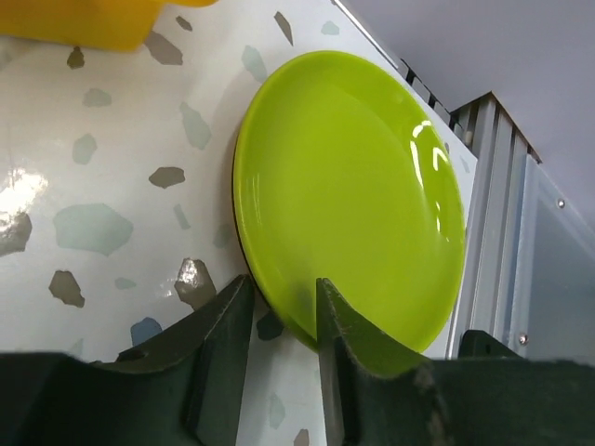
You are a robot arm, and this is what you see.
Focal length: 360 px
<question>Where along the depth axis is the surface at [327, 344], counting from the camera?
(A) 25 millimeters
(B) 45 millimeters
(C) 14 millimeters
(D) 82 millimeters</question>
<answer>D</answer>
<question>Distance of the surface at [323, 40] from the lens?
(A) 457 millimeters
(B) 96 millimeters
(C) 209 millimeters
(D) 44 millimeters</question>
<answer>C</answer>
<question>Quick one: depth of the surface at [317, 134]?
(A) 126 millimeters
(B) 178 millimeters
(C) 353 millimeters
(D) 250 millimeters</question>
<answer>B</answer>
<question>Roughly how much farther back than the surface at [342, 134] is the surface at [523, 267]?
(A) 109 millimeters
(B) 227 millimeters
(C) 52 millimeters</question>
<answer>A</answer>
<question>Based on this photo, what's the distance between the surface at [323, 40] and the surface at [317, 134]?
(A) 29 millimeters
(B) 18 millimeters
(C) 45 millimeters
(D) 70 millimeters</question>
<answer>D</answer>
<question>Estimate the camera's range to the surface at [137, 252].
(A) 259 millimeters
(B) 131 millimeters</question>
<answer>B</answer>
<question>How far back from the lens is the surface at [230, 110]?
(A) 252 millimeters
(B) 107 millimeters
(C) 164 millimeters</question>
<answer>C</answer>
